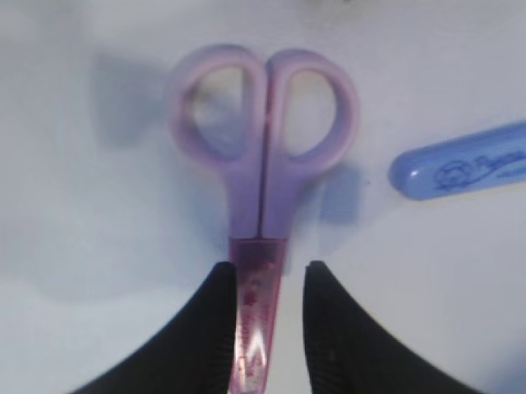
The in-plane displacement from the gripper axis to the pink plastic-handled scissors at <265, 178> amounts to 2 mm to the left and 34 mm up.
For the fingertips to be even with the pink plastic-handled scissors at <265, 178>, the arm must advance 15 mm.
